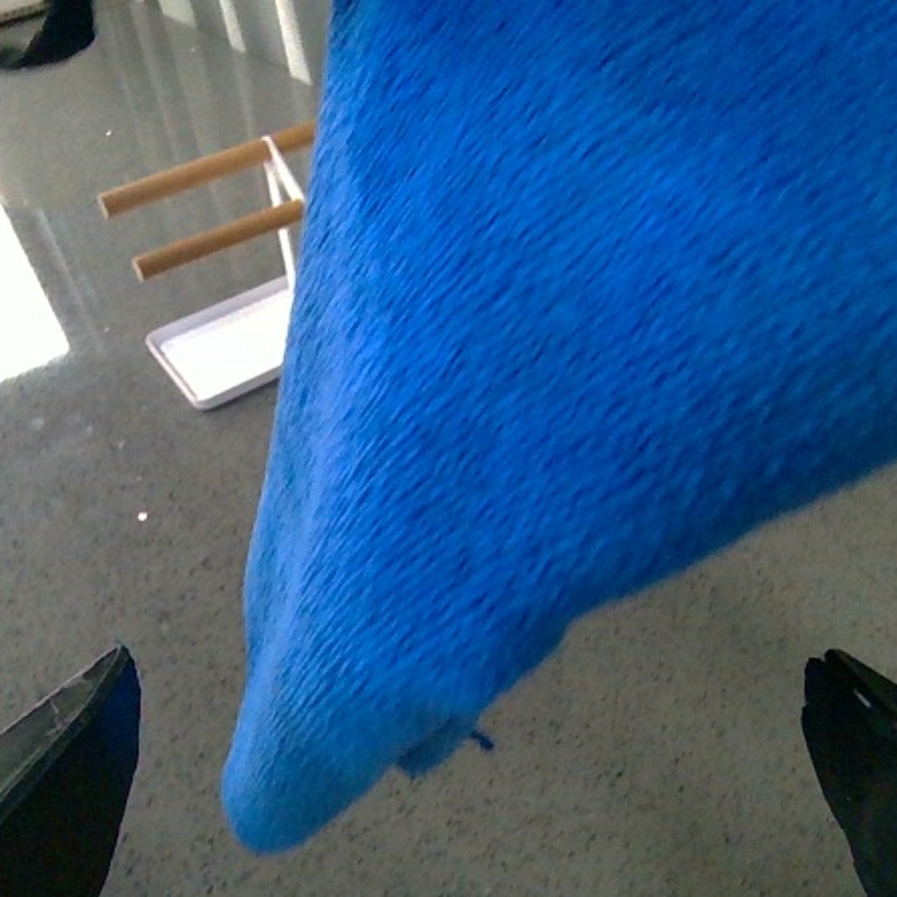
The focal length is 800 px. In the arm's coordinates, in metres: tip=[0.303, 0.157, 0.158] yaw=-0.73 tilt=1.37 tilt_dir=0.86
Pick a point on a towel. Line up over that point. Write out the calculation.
Towel: at (660, 266)
Going straight down, the gripper lands at: (453, 672)
Gap right in the picture ≈ 0.021 m
Gap up in the picture ≈ 0.008 m
Picture right, in the arm's axes = (cos(yaw), sin(yaw)) = (cos(-0.73), sin(-0.73)) = (0.745, -0.667)
Picture up, in the arm's axes = (-sin(yaw), cos(yaw)) = (0.667, 0.745)
Move = gap right · picture right + gap up · picture up = 0.021 · (0.745, -0.667) + 0.008 · (0.667, 0.745) = (0.021, -0.008) m
New position = tip + move = (0.303, 0.157) + (0.021, -0.008) = (0.324, 0.149) m
Distance to move = √(0.021² + (-0.008)²) = 0.022 m
Lined up before moving (within 0.02 m)? 0.022 ≥ 0.02, so no
